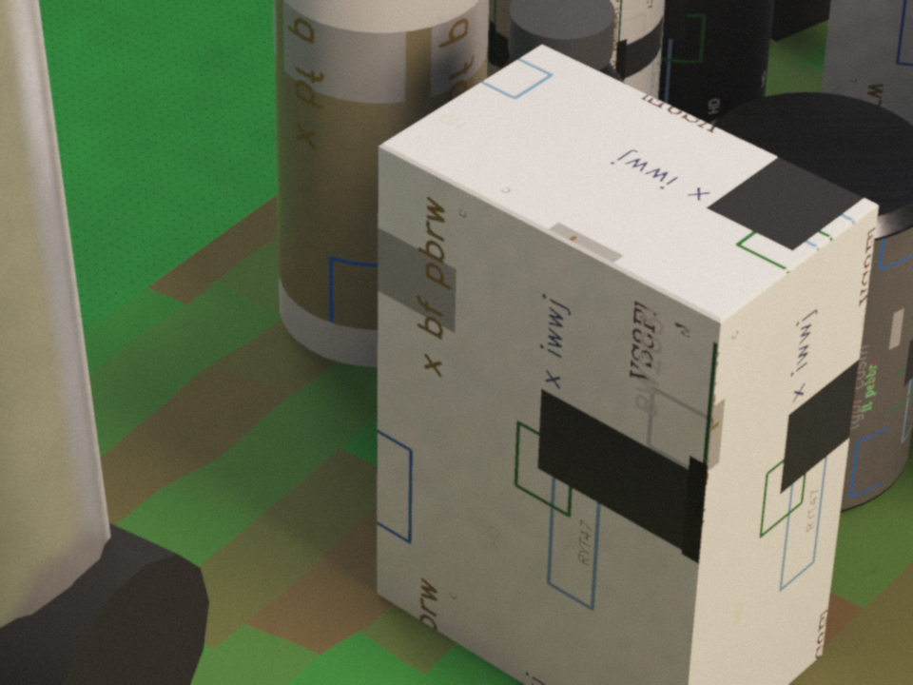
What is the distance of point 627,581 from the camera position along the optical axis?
82.0cm

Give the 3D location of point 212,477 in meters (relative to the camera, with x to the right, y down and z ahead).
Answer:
(-0.074, 0.041, 0.943)

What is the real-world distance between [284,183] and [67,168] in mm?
1321

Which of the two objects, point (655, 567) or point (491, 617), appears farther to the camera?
point (491, 617)

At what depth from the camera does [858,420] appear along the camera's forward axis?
90.8 centimetres

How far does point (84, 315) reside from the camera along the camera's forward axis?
2126 millimetres

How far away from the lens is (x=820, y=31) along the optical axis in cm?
115.0

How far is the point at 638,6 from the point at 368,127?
0.324 ft

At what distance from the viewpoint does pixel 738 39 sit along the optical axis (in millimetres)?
1025

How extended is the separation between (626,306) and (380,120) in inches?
7.16

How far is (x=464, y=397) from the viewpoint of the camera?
2.724 feet

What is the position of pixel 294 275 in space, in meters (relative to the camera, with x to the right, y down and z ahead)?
(-0.051, -0.021, 0.982)

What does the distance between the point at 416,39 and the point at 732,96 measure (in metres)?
0.163

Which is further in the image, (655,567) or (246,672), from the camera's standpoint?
(246,672)

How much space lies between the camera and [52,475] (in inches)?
27.40

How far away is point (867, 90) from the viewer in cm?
101.5

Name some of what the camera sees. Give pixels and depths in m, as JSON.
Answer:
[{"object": "box", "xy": [611, 384], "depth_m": 0.787}]

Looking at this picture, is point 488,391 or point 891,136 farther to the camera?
point 891,136
